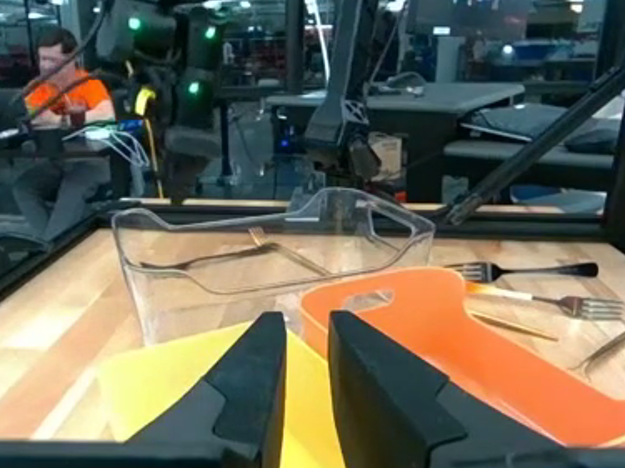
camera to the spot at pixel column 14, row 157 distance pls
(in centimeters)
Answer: About 194.7 centimetres
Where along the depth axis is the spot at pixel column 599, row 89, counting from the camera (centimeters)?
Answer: About 70.6 centimetres
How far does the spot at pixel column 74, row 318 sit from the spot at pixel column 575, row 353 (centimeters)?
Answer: About 45.6 centimetres
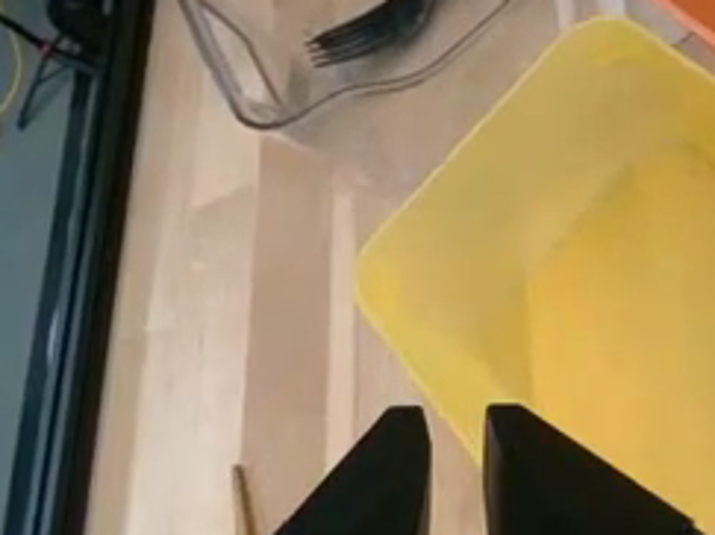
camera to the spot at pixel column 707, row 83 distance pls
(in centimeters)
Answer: About 27.6 centimetres
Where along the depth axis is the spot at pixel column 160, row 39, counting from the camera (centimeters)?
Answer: About 59.1 centimetres
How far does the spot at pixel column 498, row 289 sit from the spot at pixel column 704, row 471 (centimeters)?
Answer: About 10.1 centimetres
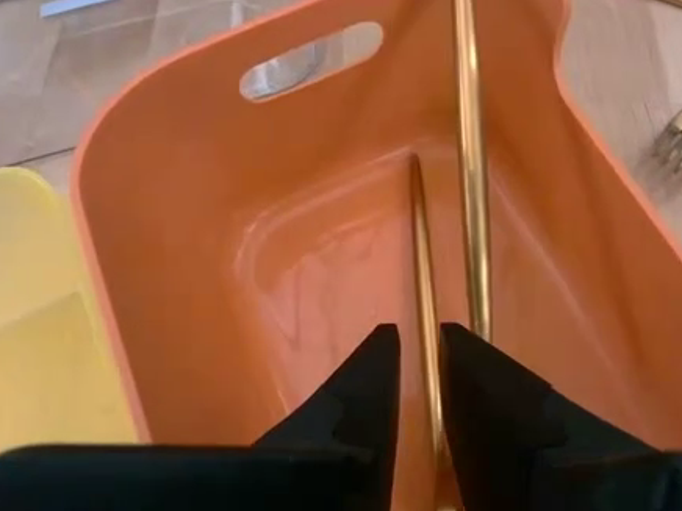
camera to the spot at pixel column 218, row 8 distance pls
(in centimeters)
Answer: About 24.7 centimetres
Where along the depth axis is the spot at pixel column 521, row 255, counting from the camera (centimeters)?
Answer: About 18.8 centimetres
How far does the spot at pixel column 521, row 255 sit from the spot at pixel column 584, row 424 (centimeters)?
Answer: About 13.3 centimetres
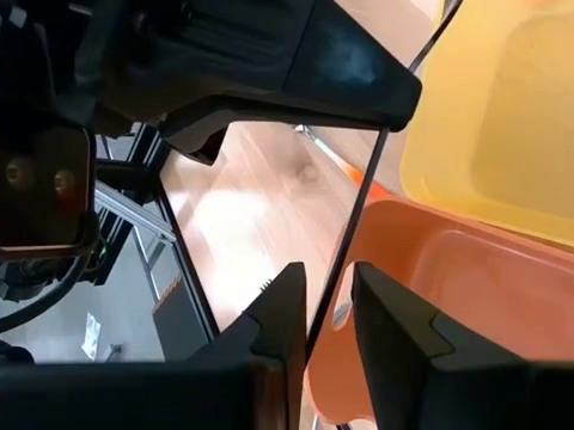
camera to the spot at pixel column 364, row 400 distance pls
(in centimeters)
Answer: About 24.0 centimetres
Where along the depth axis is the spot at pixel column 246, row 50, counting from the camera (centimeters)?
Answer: About 9.5 centimetres
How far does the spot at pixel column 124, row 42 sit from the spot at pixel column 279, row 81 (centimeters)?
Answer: About 3.7 centimetres
